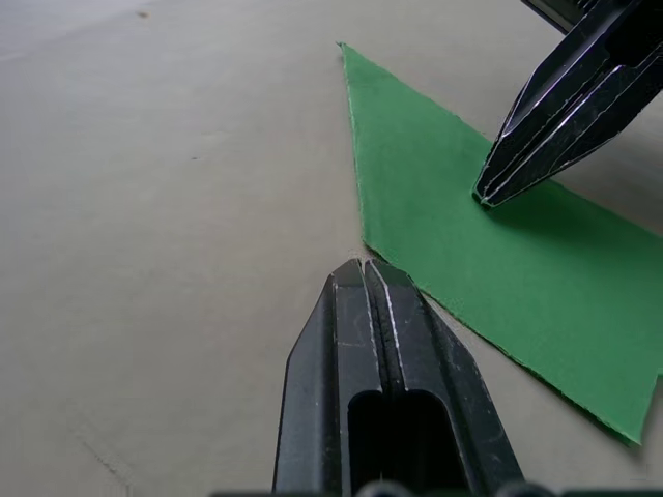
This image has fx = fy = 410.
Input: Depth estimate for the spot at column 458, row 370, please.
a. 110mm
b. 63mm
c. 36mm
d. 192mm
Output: b.
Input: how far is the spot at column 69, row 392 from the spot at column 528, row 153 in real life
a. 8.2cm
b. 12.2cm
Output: b.
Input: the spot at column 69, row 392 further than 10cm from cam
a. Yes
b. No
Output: b.
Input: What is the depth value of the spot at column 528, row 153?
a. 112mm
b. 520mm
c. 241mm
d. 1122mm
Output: a.
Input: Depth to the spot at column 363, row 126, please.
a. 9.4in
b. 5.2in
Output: b.
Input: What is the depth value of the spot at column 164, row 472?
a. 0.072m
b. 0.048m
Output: a.
